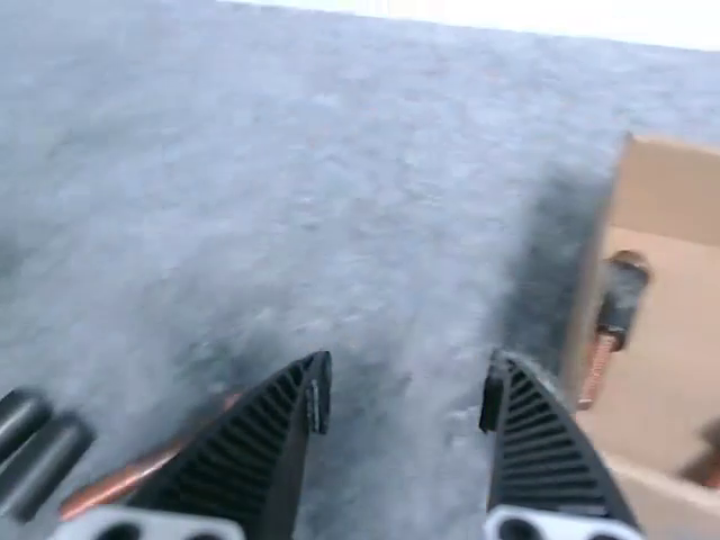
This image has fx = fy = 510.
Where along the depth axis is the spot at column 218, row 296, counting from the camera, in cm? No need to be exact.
about 23 cm
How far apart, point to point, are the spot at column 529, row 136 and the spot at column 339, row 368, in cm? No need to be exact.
about 18 cm
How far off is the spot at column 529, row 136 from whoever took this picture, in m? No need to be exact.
about 0.29 m
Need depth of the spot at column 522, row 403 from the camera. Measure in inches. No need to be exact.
about 4 in
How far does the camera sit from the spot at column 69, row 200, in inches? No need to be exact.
about 11 in
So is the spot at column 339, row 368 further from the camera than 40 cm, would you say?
no
